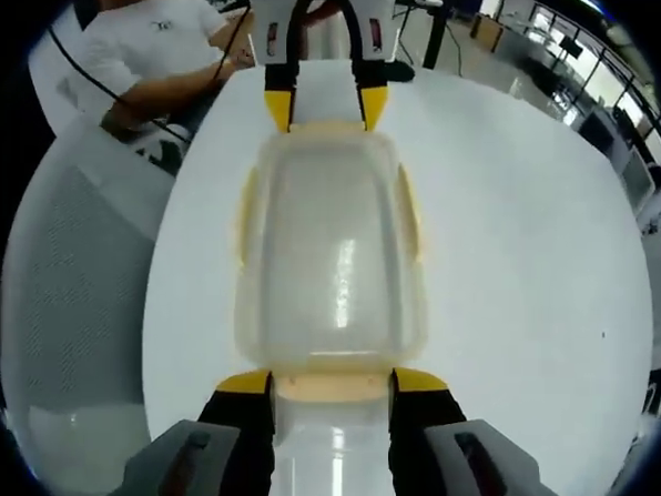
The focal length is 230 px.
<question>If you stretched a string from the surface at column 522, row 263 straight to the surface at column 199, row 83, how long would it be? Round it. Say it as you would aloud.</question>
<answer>seventy-four centimetres</answer>
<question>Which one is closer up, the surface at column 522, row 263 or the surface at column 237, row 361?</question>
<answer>the surface at column 237, row 361</answer>
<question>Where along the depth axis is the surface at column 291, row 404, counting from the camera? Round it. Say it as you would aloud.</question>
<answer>fifteen centimetres</answer>
